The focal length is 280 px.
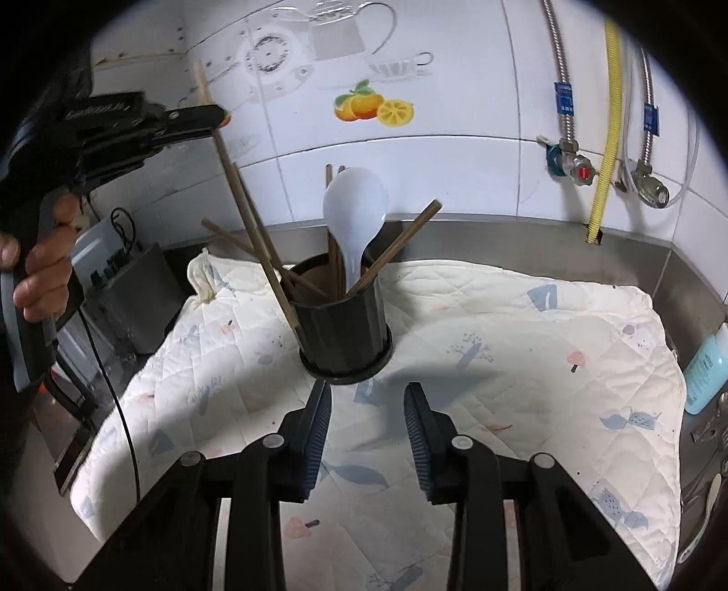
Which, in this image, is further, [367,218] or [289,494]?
[367,218]

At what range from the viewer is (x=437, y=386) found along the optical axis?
11.18 inches

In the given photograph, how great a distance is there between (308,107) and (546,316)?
0.419m

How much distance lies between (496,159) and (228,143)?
0.385 m

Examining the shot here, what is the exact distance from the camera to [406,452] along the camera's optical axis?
23.4 cm

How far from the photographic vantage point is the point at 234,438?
26.4cm

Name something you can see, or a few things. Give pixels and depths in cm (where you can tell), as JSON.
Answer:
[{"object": "grey box", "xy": [123, 290]}, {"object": "quilted cloth", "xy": [500, 345], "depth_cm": 30.5}, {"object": "white spoon", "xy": [355, 205], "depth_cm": 28.6}, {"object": "black utensil holder", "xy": [343, 327], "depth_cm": 25.8}, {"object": "chopstick", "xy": [245, 218]}, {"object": "blue bottle", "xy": [702, 368]}]

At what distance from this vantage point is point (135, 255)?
0.365 metres

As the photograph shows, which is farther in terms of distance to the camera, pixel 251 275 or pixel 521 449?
pixel 251 275

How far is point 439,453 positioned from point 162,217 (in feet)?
2.103

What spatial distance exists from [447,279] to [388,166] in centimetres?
17.2

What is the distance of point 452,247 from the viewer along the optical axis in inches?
14.03

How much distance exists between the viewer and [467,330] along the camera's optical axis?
0.334 meters

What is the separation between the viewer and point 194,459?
2.54 inches

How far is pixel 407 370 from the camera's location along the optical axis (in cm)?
30.7

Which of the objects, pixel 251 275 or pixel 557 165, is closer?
pixel 557 165

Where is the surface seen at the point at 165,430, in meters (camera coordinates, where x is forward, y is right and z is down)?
(0.272, -0.261, 0.152)

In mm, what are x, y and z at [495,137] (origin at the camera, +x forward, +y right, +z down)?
(267, 161, -218)
